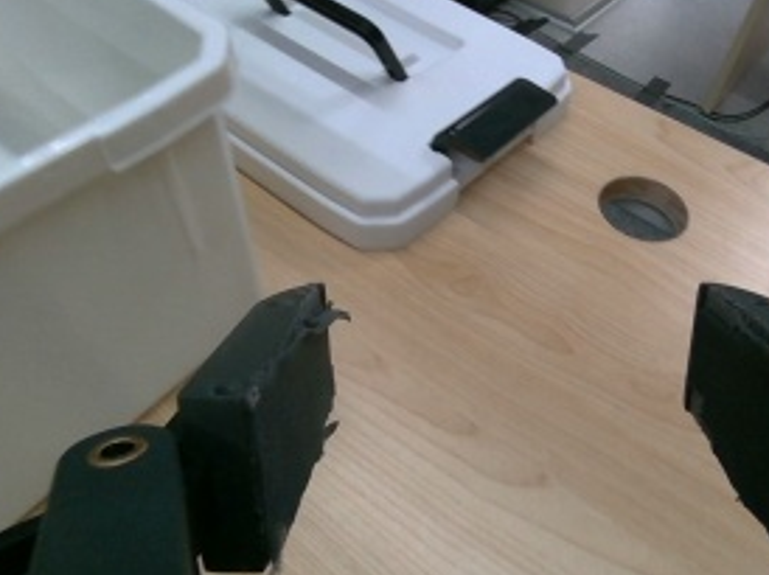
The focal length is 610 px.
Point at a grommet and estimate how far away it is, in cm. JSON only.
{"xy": [646, 208], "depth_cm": 32.9}
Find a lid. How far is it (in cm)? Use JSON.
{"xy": [360, 102], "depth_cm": 31.5}
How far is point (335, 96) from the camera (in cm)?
31.7
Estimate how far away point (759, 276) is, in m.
0.306
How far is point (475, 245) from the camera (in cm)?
30.2
